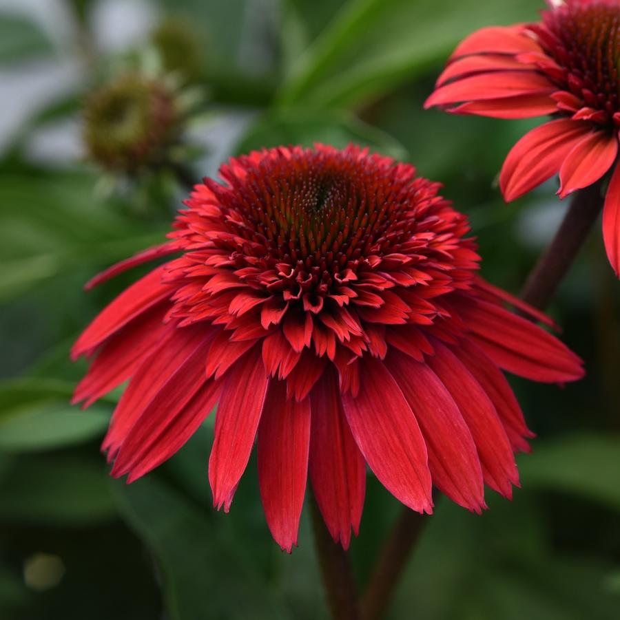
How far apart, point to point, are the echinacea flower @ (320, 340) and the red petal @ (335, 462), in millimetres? 19
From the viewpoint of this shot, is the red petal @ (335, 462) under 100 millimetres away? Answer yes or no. no
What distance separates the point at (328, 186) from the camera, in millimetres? 210
